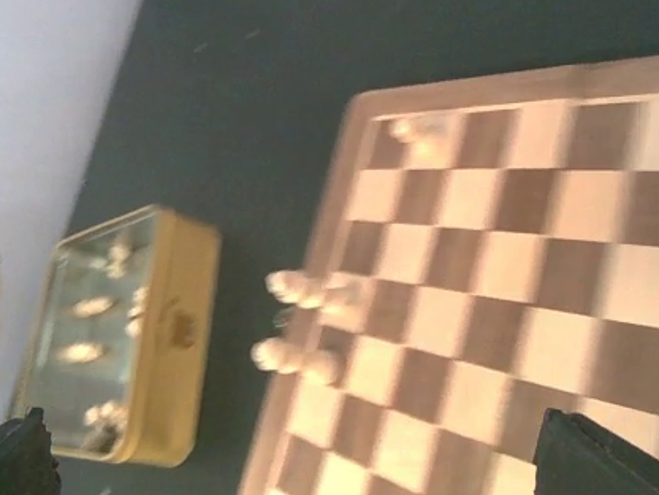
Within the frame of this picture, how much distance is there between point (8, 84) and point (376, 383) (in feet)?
2.087

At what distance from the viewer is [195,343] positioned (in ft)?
1.463

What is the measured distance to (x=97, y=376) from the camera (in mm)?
539

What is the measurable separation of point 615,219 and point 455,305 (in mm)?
77

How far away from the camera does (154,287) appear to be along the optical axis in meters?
0.427

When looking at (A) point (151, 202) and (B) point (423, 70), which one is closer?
(B) point (423, 70)

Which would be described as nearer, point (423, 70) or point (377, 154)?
point (377, 154)

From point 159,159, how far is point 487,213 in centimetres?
38.6

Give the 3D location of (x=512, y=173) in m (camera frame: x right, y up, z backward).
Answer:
(0.084, 0.034, -0.294)

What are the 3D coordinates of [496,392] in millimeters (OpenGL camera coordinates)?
(70, -61, -268)

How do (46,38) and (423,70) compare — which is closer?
(423,70)

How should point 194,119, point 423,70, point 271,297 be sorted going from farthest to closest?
point 194,119, point 271,297, point 423,70

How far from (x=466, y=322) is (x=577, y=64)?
0.143m

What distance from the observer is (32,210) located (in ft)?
2.445

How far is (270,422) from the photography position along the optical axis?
0.352 metres

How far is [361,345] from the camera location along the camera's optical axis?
32.5 cm

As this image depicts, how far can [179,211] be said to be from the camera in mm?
535

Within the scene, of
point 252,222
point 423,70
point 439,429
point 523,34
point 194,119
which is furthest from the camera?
point 194,119

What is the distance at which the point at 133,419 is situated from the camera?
399mm

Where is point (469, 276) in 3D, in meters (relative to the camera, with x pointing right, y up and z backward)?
(0.064, -0.013, -0.294)

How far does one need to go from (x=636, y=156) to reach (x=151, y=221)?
0.350m

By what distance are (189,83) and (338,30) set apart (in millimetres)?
199

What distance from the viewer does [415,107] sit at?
348mm
